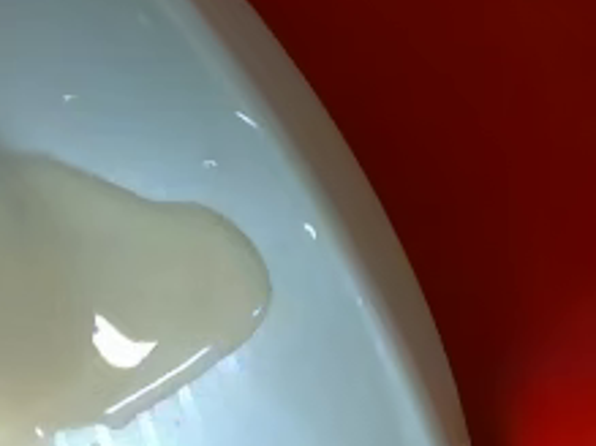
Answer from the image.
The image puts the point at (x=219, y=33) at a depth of 3.4 inches.
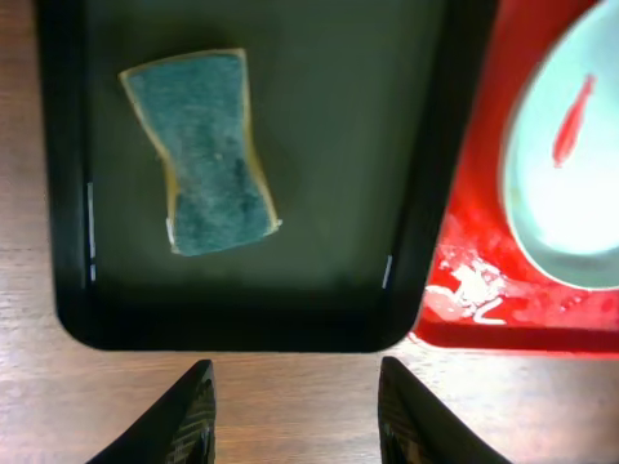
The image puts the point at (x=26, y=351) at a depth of 9.5 inches.
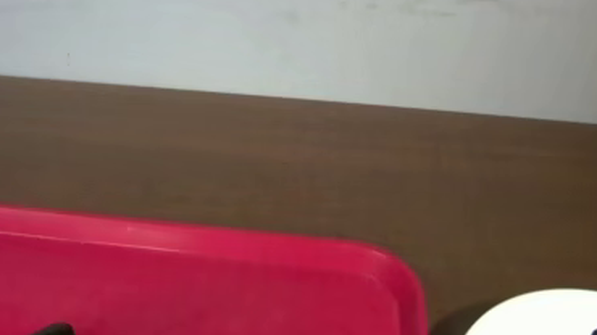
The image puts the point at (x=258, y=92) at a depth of 24.9 inches.
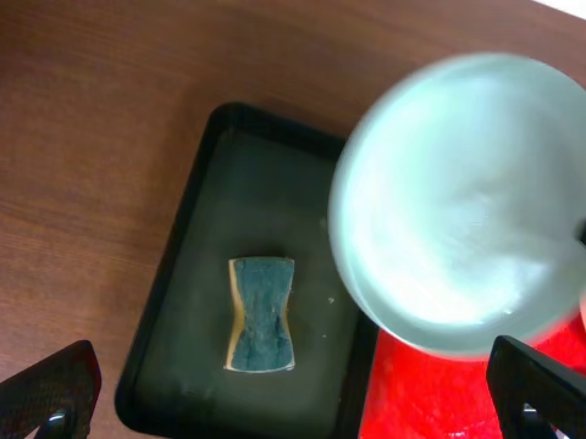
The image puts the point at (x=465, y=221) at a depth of 10.0 inches.
